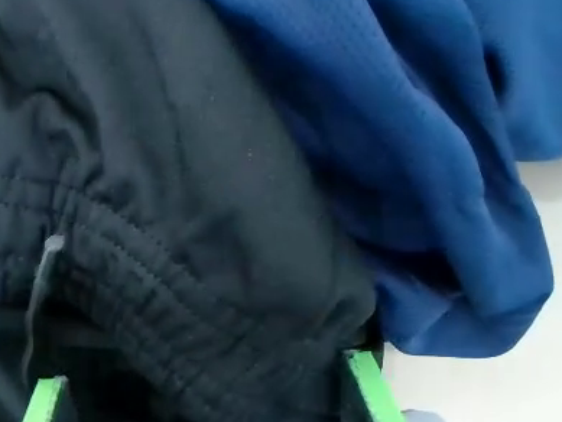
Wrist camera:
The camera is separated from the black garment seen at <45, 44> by 100 mm.
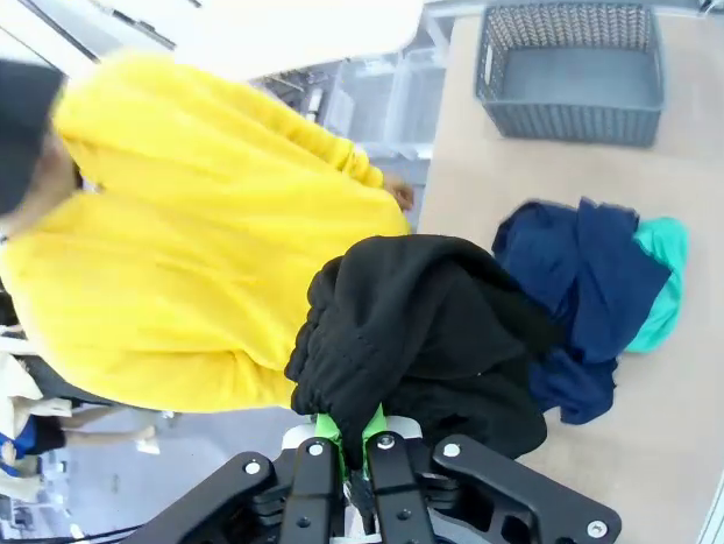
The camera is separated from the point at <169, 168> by 457 mm.
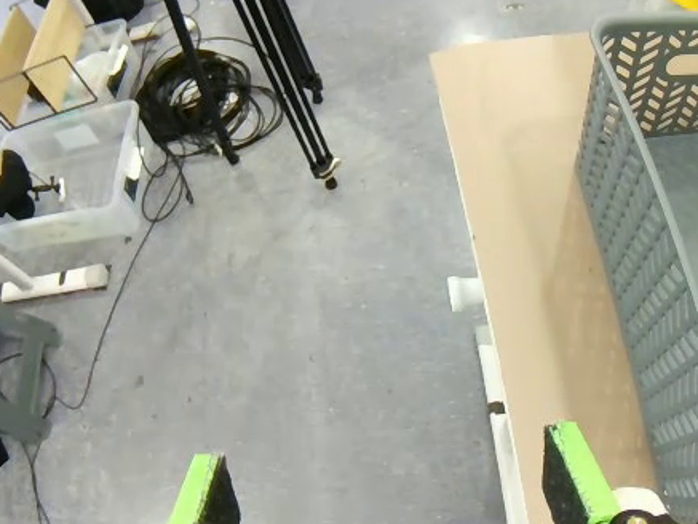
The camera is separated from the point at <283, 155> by 1564 mm.
